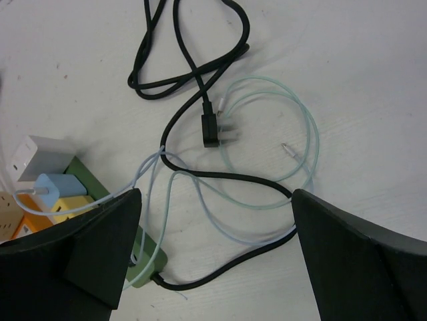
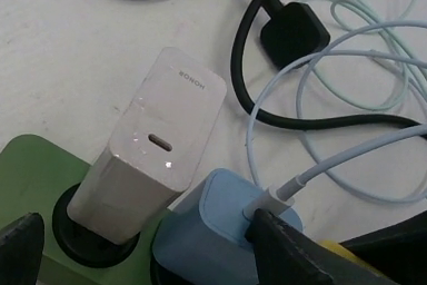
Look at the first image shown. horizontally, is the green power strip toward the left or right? left
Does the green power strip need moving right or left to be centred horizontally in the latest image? right
